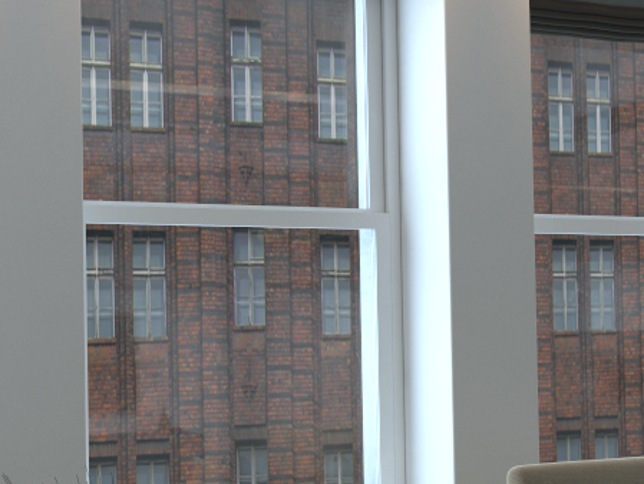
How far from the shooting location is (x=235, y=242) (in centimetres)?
479

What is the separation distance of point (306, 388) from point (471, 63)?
1386 mm

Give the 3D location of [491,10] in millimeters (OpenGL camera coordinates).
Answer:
(643, 884, -5019)

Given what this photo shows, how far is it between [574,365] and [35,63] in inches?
106

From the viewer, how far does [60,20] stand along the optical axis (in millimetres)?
4156

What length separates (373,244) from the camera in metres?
5.08

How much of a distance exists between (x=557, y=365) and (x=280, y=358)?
4.34 ft

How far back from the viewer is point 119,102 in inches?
182

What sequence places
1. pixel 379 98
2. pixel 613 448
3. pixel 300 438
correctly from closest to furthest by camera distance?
pixel 300 438
pixel 379 98
pixel 613 448

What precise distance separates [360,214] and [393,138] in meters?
0.35

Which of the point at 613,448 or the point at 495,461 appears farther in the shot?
the point at 613,448

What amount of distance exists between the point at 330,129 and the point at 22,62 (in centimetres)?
141

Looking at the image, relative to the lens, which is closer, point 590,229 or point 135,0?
point 135,0

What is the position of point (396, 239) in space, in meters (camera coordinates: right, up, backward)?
(0.29, 0.01, -5.13)

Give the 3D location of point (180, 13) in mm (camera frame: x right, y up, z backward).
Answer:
(-534, 853, -4778)

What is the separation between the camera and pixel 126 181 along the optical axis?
4624mm

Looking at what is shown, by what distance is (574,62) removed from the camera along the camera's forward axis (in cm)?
569

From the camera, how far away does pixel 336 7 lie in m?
5.12

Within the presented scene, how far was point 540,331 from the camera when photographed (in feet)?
17.9

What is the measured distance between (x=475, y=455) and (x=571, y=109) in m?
1.68

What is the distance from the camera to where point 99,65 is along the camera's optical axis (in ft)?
15.1

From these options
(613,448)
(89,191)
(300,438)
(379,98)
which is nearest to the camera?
(89,191)

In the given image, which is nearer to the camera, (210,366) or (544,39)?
(210,366)
